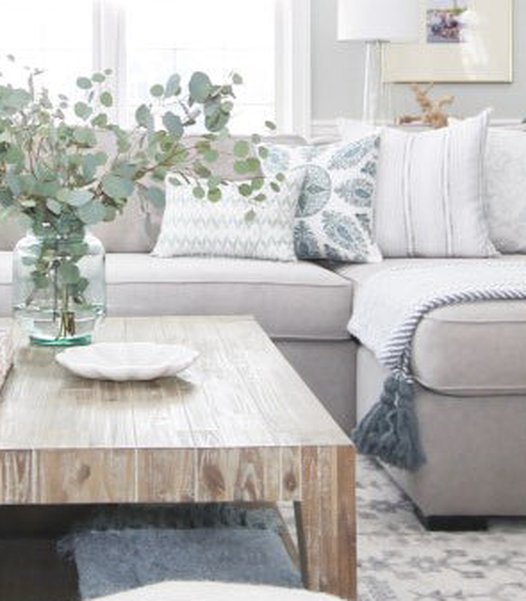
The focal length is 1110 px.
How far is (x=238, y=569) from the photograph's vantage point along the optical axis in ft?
5.26

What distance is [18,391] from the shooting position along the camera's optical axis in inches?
63.4

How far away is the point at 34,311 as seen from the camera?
6.33ft

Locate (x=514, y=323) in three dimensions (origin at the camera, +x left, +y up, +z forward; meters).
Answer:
(-0.49, -0.04, 2.21)

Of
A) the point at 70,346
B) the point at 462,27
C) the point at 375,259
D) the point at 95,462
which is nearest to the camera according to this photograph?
the point at 95,462

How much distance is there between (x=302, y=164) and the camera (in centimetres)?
313

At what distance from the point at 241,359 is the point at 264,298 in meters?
0.86

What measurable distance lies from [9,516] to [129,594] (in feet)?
2.59

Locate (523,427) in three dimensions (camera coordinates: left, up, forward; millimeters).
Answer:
(-508, -244, 2222)

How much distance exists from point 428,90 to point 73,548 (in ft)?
10.8

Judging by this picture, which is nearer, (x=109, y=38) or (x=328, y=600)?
(x=328, y=600)

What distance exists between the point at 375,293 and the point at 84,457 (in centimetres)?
138

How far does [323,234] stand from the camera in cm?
306

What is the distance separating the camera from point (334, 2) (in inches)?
178

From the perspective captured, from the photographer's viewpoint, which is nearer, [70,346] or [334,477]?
[334,477]

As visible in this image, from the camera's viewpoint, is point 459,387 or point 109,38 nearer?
point 459,387

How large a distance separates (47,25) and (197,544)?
3.32 meters

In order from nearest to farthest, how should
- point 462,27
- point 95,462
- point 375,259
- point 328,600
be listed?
point 328,600
point 95,462
point 375,259
point 462,27

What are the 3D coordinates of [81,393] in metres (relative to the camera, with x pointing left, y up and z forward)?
(0.26, -0.13, 1.60)

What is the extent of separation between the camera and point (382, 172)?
3.19m

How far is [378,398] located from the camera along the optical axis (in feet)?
7.87

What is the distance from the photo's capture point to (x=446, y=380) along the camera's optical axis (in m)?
2.20

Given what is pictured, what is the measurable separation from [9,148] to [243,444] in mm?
679
